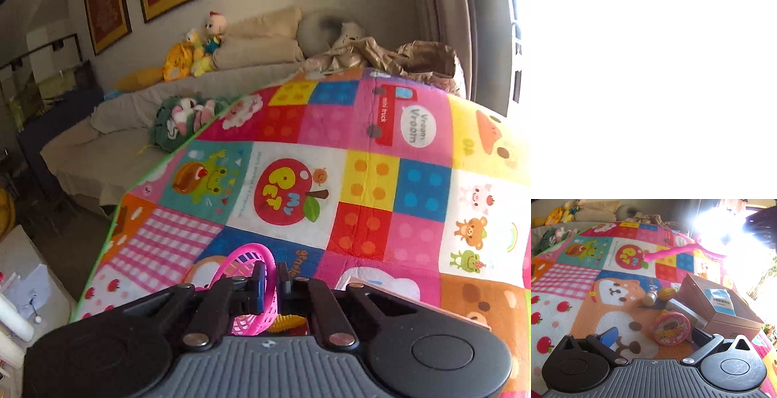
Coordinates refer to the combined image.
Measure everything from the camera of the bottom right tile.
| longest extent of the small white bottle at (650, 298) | 4.2 cm |
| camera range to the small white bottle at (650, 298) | 24.0 cm |
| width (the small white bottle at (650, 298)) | 2.5 cm |
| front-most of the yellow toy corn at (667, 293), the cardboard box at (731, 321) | The cardboard box |
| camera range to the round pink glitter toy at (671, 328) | 16.5 cm |
